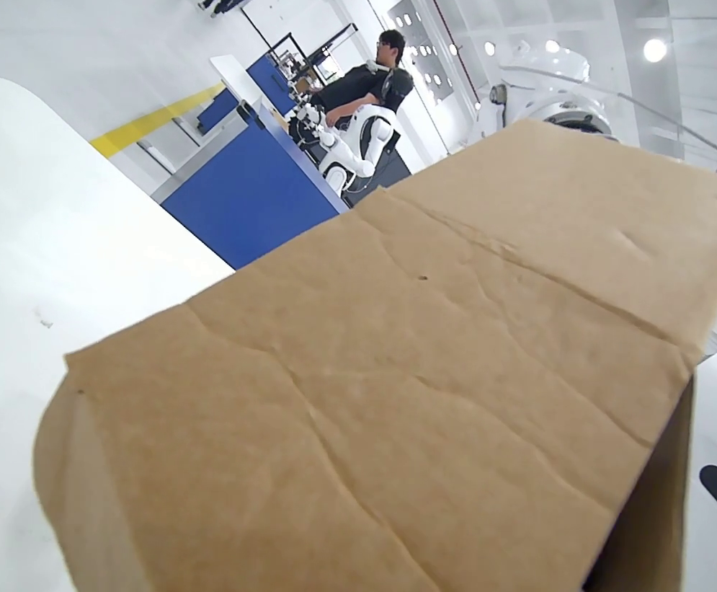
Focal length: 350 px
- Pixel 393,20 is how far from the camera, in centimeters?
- Roughly 584.8 centimeters.
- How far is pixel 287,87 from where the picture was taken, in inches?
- Roughly 103.3 inches.
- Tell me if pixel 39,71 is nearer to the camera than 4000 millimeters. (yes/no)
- Yes.
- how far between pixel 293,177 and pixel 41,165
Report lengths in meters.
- Roughly 0.704 meters.
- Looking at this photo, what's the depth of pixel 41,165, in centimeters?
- Roughly 39.6 centimeters.
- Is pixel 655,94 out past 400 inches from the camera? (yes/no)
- No.
